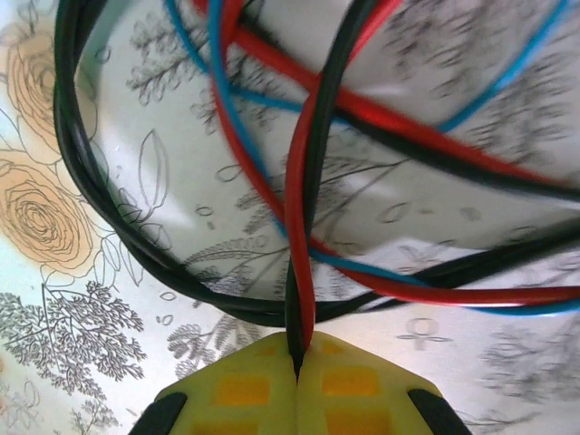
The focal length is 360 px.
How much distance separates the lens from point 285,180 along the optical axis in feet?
0.229

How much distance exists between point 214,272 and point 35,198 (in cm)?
5.9

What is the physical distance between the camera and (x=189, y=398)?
6.3 cm

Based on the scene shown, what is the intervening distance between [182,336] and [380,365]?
6.6cm

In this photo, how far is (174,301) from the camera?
106 millimetres

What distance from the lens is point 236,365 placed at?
2.92 inches

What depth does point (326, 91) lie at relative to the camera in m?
0.061

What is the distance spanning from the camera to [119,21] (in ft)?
0.235

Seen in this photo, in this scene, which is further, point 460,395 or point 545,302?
point 460,395

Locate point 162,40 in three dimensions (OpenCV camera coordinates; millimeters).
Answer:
(-26, -36, 71)

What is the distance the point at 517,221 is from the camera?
0.219 ft

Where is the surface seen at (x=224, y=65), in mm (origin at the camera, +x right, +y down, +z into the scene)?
(-13, -30, 69)

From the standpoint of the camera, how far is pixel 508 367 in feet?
0.269

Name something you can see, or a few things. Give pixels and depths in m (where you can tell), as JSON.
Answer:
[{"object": "cables", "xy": [309, 227]}, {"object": "flower-printed table", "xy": [53, 217], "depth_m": 0.105}]

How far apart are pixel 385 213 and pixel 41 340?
146 millimetres

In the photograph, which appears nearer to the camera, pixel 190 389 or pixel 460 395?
pixel 190 389

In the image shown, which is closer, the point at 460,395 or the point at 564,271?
the point at 564,271

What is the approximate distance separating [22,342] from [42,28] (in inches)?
5.06
